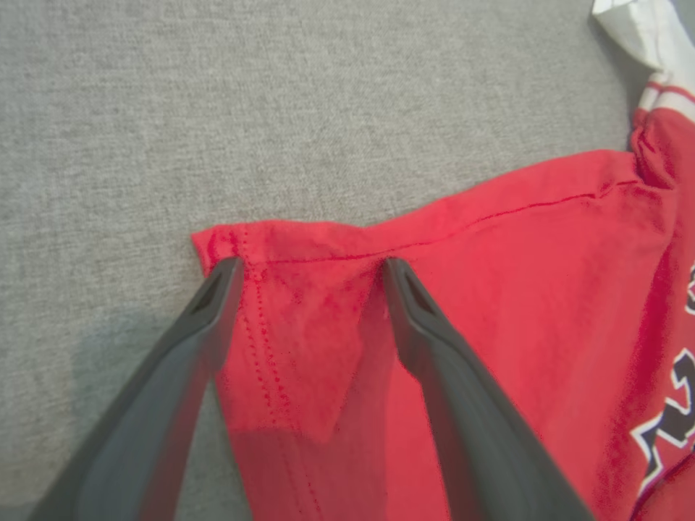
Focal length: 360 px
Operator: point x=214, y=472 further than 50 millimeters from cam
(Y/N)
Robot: Y
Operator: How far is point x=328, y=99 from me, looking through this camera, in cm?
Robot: Approximately 12.7 centimeters.
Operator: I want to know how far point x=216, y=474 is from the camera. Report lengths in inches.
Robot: Roughly 3.7 inches.
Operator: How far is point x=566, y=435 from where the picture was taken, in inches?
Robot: 5.6 inches.
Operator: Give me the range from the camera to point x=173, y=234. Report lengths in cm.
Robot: 9.7 centimeters from the camera.
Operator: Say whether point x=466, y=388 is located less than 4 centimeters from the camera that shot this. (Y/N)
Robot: N
